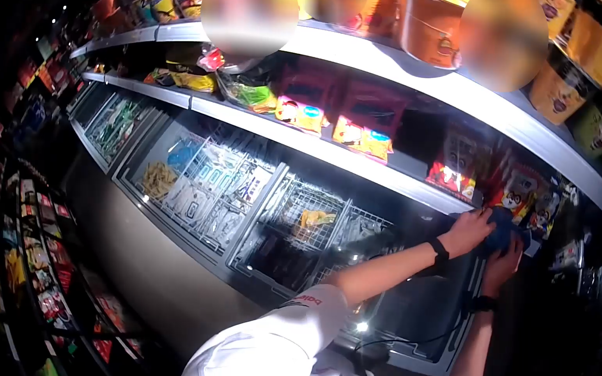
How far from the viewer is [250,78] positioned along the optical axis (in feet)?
1.763

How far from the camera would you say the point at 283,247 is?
108.9 centimetres

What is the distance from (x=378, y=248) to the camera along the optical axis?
39.23 inches

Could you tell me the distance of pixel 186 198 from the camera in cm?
120.3

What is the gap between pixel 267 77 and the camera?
0.535 meters

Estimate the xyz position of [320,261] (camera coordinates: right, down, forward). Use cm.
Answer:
(7.7, 29.9, 94.6)

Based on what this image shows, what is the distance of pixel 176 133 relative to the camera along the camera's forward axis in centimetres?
138.7

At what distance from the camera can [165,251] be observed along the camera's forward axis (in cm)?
154.4

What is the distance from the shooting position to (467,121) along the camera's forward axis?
0.477 m

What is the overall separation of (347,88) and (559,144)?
0.457 metres

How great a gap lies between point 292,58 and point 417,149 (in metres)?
0.376

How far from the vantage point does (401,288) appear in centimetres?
103.7

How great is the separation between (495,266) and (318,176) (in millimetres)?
844

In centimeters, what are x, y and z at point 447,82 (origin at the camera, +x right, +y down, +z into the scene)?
(21.6, -16.5, 28.8)

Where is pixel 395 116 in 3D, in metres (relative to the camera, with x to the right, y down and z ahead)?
(0.211, -0.165, 0.496)

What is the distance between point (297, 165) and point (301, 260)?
44.0cm

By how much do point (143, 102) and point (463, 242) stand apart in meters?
2.335

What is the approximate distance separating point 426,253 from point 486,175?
0.934ft
